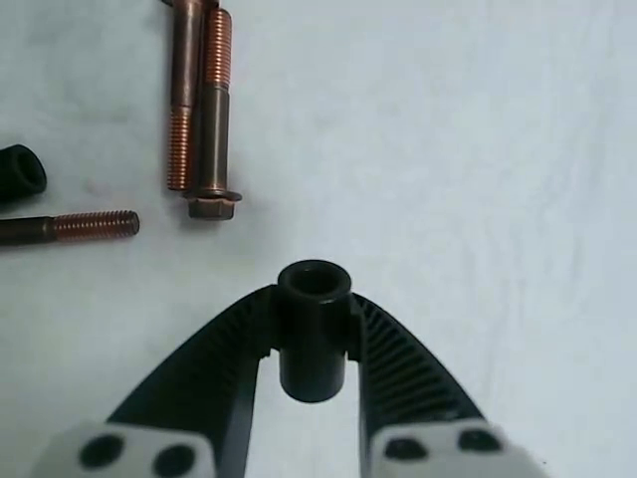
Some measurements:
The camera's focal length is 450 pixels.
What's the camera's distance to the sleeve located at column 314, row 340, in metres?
Estimated at 0.123 metres.

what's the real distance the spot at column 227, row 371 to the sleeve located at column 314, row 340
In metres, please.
That's roughly 0.032 metres.

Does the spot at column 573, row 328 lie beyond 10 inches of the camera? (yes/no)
No.

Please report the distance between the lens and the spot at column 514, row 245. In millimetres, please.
I'd estimate 173 millimetres.

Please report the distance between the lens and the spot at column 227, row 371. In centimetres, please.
It's roughly 9.7 centimetres from the lens.

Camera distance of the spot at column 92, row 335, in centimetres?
Roughly 16.5 centimetres.

